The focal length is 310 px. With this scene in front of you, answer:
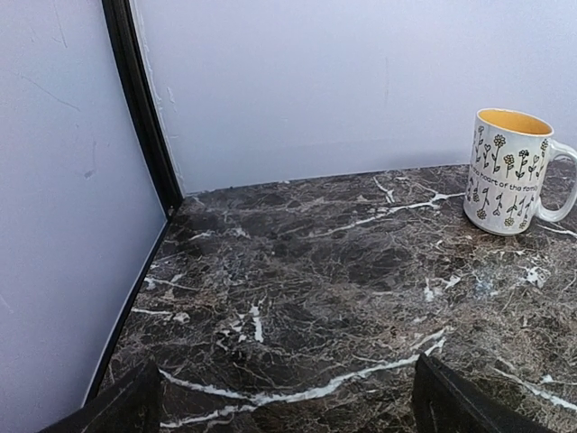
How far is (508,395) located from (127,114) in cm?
52.6

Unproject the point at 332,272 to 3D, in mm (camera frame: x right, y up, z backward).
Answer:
(48, -51, -283)

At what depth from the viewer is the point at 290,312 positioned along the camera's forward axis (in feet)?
0.822

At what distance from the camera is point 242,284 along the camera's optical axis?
0.941 ft

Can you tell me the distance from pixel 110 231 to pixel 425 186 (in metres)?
0.406

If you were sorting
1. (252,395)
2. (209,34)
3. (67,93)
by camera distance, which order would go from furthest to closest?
(209,34)
(67,93)
(252,395)

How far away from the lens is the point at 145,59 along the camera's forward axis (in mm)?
383

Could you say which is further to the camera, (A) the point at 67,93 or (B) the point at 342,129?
(B) the point at 342,129

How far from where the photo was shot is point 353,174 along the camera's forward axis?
1.440 ft

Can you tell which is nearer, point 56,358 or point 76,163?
point 56,358

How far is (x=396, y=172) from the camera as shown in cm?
42.5

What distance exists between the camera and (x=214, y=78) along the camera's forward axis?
15.83 inches

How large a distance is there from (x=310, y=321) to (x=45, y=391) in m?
0.241

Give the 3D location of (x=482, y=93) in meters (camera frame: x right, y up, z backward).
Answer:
(0.318, 0.196, -0.390)

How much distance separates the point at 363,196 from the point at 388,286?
15.6 cm

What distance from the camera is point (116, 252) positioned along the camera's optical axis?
0.338 meters

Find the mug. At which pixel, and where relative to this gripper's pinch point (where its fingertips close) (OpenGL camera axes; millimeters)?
(505, 172), offset (211, 97, -147)

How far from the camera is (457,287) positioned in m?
0.239
